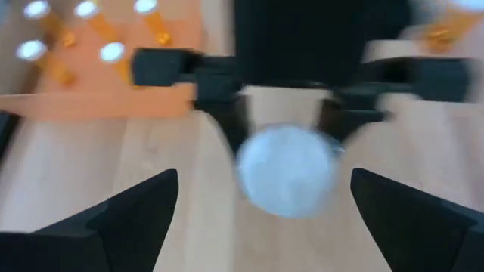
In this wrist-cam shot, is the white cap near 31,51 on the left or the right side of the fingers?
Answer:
Left.
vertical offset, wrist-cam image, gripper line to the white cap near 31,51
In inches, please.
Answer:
Up by 2.1 in.
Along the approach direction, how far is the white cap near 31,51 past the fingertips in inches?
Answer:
8.3 in.
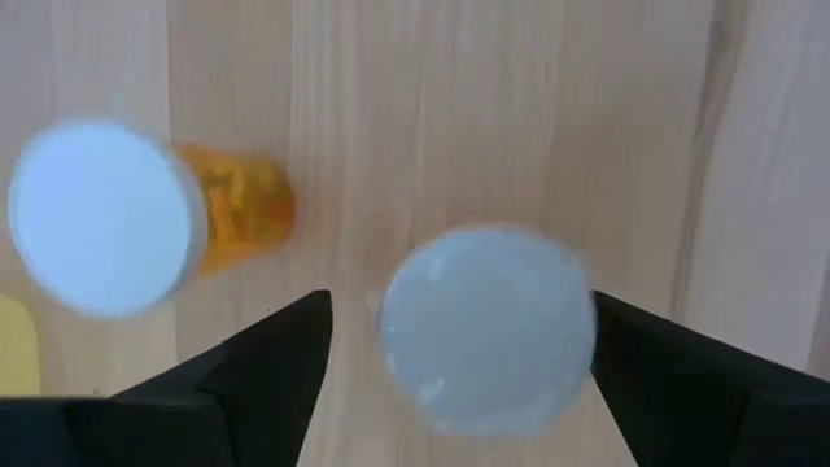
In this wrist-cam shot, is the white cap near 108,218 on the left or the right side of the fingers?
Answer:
Left.
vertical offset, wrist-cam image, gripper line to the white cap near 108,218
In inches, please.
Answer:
Up by 1.1 in.
